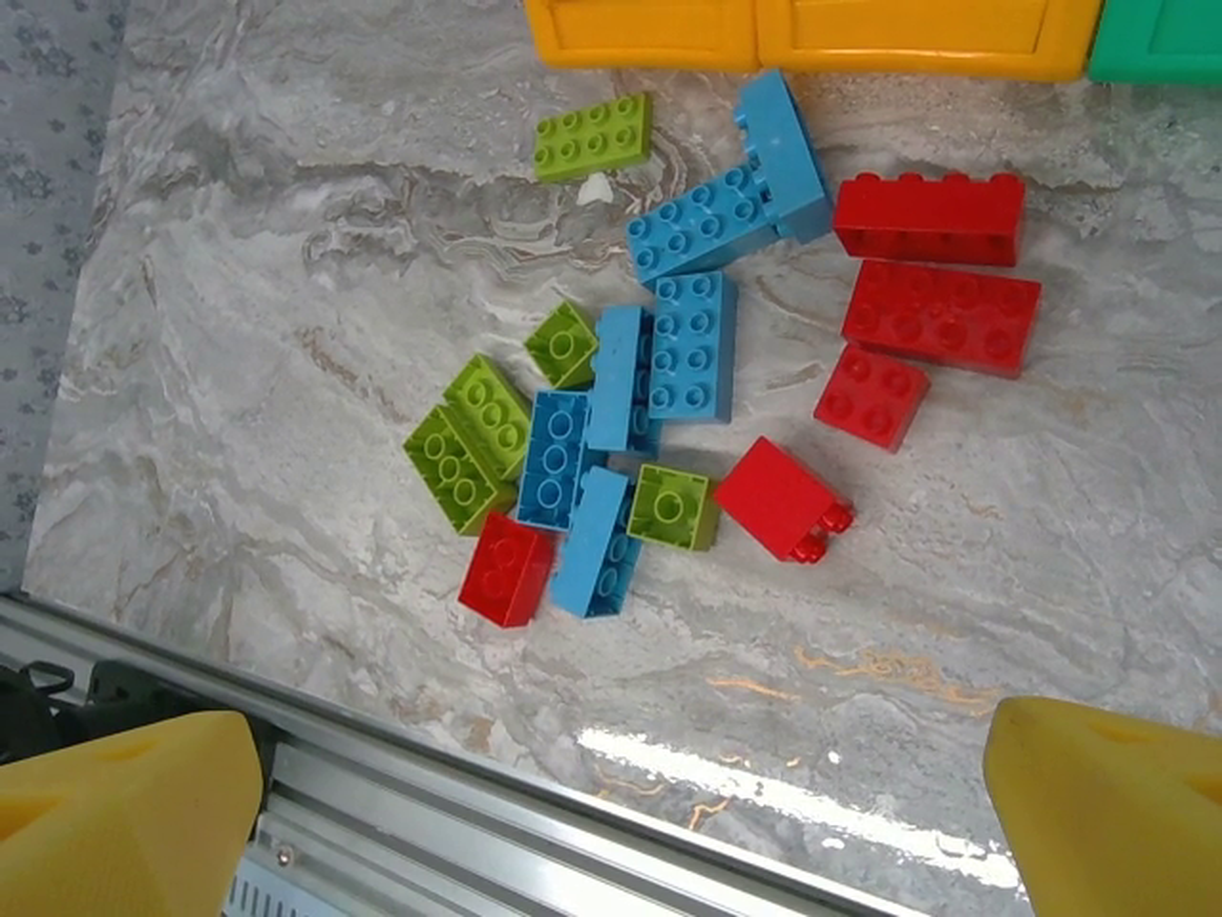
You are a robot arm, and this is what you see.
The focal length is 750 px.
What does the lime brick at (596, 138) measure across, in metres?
Looks like 0.032 metres.
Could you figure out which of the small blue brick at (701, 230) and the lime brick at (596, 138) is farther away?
The lime brick is more distant.
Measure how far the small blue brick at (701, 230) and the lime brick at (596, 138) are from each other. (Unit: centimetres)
Approximately 9.1 centimetres.
